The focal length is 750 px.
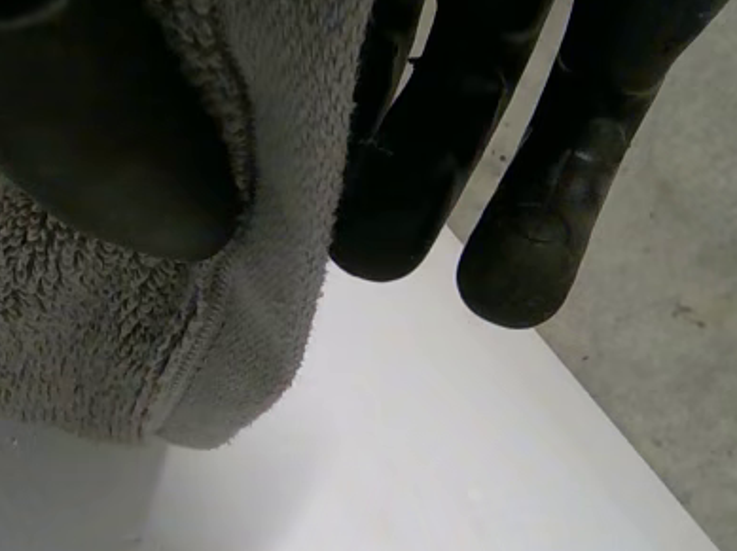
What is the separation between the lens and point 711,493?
26.67 inches

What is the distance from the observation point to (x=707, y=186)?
652 mm

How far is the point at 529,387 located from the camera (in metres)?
0.57

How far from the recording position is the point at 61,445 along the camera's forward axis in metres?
0.19

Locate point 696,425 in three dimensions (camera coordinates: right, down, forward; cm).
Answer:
(28.2, 13.1, 67.5)

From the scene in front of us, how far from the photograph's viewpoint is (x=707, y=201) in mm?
653

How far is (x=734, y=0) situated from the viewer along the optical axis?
0.63 metres

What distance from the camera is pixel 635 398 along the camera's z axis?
2.263 feet

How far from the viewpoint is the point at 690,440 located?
2.226 feet

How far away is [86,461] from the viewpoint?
0.20m

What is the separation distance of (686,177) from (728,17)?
0.12 meters

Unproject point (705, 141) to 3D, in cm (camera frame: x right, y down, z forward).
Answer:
(27.2, -10.8, 64.8)

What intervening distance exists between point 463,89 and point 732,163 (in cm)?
57.3

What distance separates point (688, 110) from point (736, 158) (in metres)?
0.05

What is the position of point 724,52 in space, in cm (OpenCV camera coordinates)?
(27.9, -17.6, 63.7)
